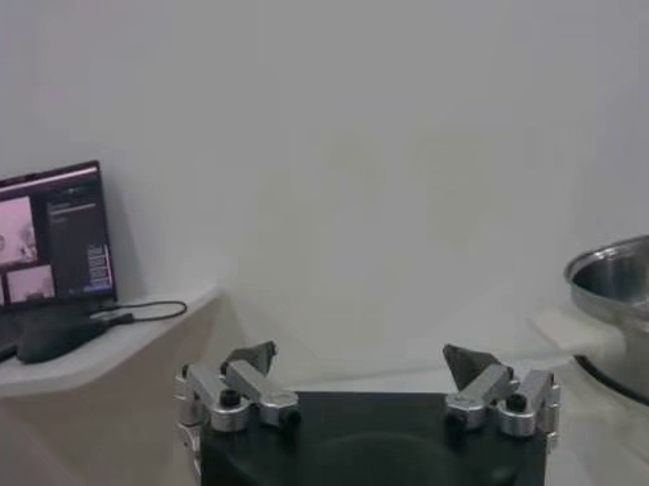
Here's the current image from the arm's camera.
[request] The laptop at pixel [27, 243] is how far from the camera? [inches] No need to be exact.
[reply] 31 inches
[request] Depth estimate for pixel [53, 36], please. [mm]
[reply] 782 millimetres
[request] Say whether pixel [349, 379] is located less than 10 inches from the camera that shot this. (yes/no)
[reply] No
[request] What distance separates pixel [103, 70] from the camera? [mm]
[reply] 770 millimetres
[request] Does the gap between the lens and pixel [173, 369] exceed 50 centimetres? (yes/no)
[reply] Yes
